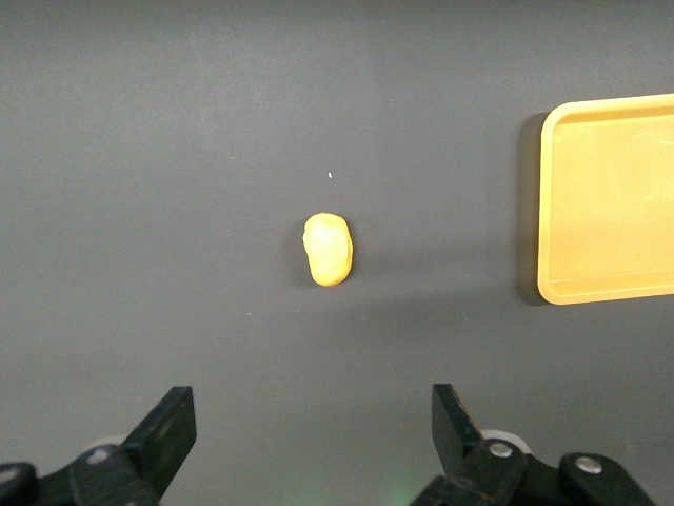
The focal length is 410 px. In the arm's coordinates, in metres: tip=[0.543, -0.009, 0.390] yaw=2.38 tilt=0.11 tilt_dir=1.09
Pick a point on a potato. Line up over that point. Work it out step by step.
Potato: at (329, 249)
Spot straight below the gripper: (322, 253)
Offset right in the image ≈ 0.008 m
Offset up in the image ≈ 0.005 m
Image right, in the arm's axes = (cos(yaw), sin(yaw)) = (cos(2.38), sin(2.38)) = (-0.724, 0.690)
Image up, in the arm's axes = (-sin(yaw), cos(yaw)) = (-0.690, -0.724)
Move = offset right × image right + offset up × image up = 0.008 × (-0.724, 0.690) + 0.005 × (-0.690, -0.724) = (-0.009, 0.002) m
Target = tip + move = (0.543, -0.009) + (-0.009, 0.002) = (0.534, -0.007) m
Distance to move = √((-0.009)² + 0.002²) = 0.009 m
Lined up already (within 0.02 m)? 0.009 < 0.02, so yes
